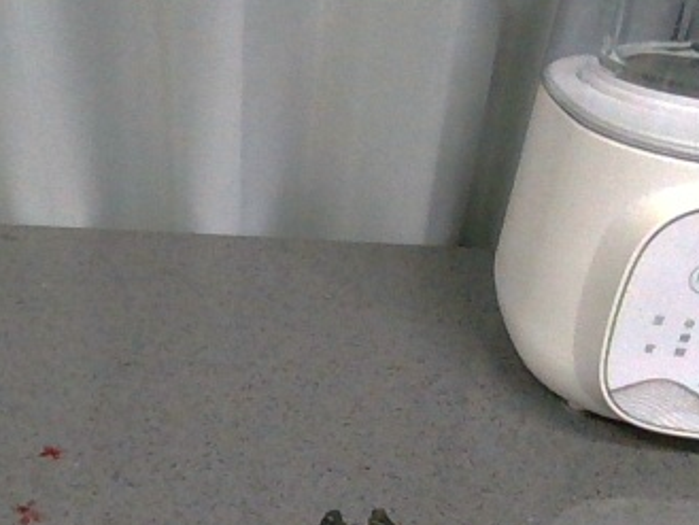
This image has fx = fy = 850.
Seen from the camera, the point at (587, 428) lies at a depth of 19.1 inches.
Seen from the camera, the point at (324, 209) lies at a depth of 26.4 inches.
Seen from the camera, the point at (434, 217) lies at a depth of 26.7 inches.
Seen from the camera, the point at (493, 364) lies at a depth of 21.3 inches.
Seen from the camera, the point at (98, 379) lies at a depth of 18.9 inches.
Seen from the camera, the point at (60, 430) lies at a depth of 17.0 inches.
